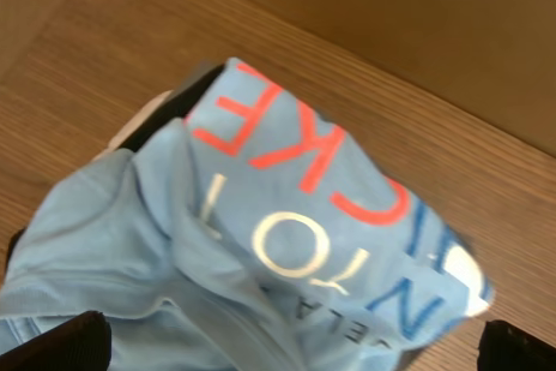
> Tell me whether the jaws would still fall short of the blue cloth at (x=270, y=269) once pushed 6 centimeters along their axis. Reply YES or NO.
YES
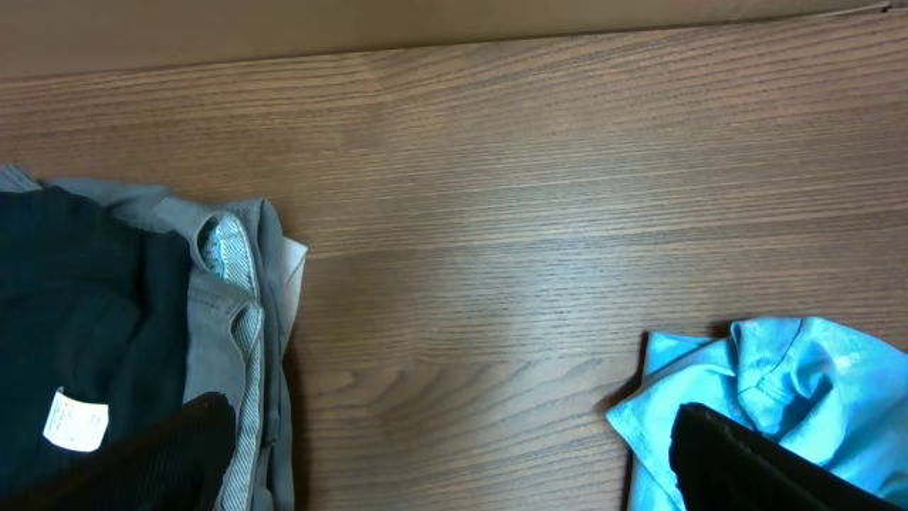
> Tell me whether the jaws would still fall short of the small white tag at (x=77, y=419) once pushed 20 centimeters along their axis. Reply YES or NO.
NO
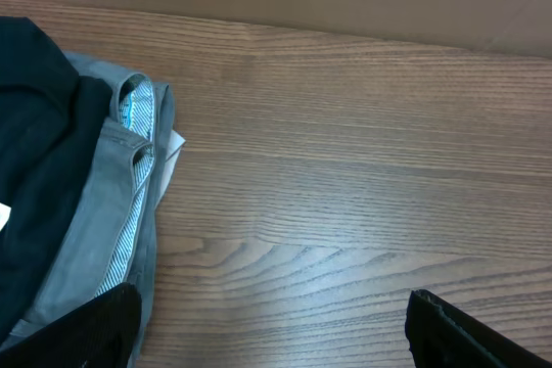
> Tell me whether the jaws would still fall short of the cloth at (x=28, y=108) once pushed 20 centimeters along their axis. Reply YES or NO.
NO
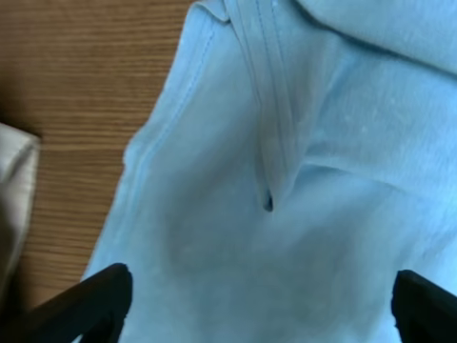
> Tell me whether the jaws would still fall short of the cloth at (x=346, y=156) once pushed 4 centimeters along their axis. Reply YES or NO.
YES
